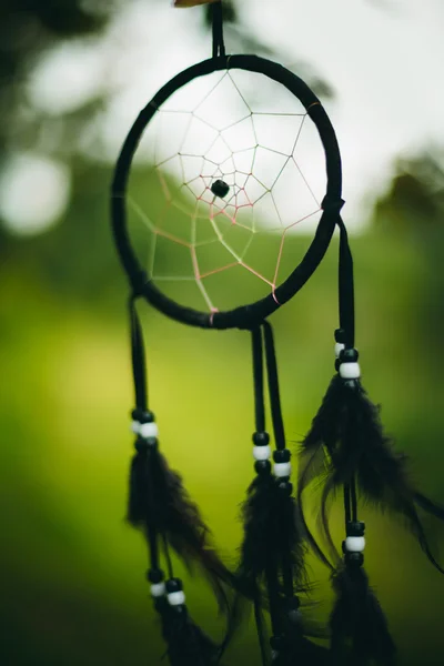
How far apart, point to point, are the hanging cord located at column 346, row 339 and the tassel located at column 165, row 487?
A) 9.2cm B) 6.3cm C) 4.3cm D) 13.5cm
A)
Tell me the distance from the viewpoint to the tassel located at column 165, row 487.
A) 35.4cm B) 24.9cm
A)
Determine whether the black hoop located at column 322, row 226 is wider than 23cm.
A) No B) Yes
A)
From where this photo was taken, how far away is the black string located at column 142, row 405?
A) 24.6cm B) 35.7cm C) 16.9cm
B)
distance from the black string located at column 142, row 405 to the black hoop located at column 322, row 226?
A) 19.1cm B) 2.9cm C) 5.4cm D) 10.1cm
D)
